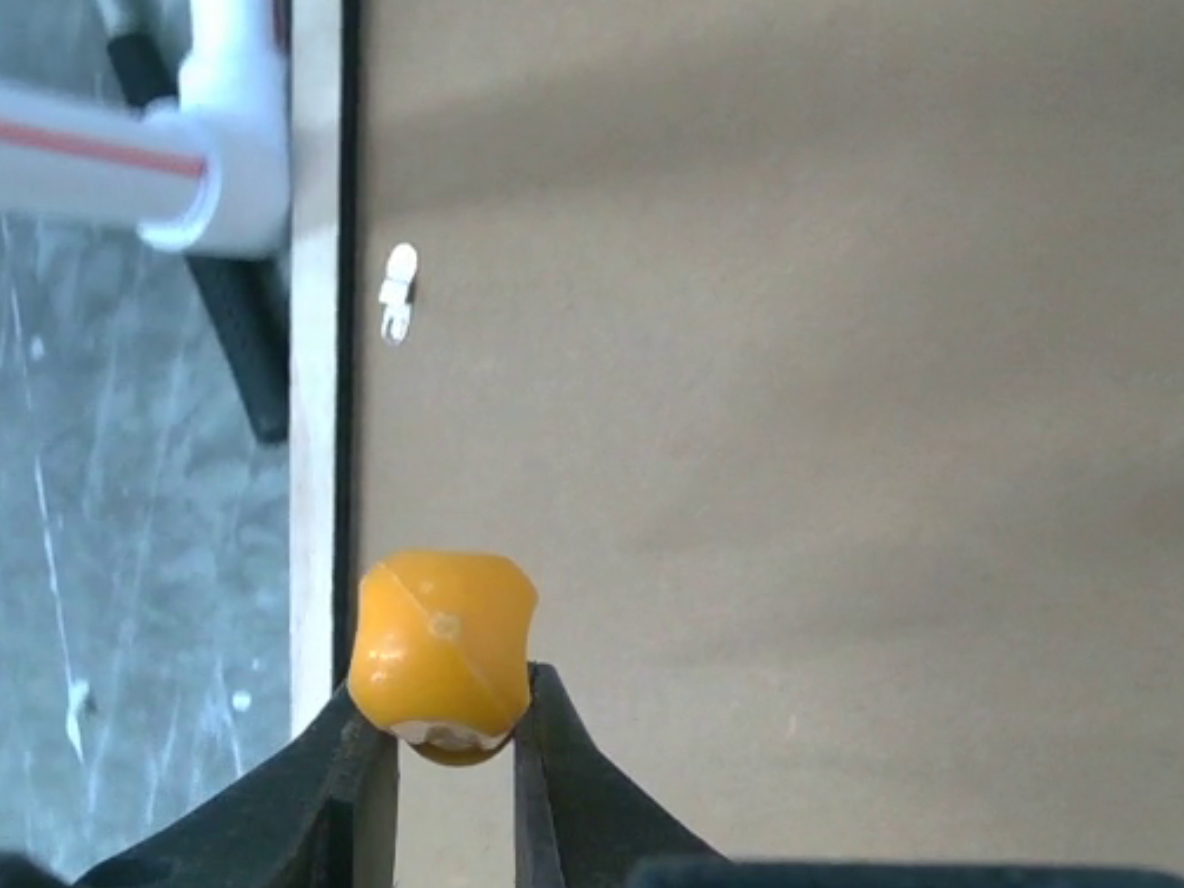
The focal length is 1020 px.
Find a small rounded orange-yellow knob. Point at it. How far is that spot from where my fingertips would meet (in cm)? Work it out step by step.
Where the fingertips would meet: pixel (461, 680), depth ~ 14.9 cm
Small rounded orange-yellow knob: pixel (436, 679), depth ~ 11.2 cm
Forward = object depth - fingertip depth = 11.2 - 14.9 = -3.7 cm
Right of the fingertips ~ -0.1 cm
Down from the fingertips ~ -0.5 cm
Distance = sqrt(forward**2 + right**2 + down**2) = sqrt((-3.7)**2 + (-0.1)**2 + (-0.5)**2) = 3.7 cm
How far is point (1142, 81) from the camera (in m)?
0.19
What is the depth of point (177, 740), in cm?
35.7
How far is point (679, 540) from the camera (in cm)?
24.6
